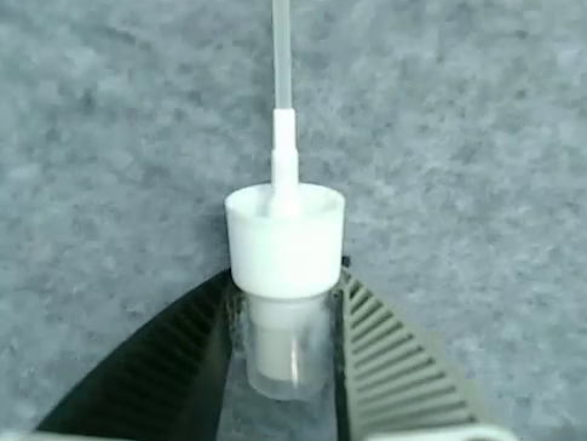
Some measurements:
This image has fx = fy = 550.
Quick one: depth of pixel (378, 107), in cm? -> About 11.0 cm.
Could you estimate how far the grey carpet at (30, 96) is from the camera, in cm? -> About 10.9 cm.
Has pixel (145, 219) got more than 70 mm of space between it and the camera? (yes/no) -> Yes.
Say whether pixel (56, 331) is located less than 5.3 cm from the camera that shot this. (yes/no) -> No.
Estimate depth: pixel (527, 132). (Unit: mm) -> About 113 mm.
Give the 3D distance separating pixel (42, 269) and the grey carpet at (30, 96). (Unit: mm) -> About 39 mm.
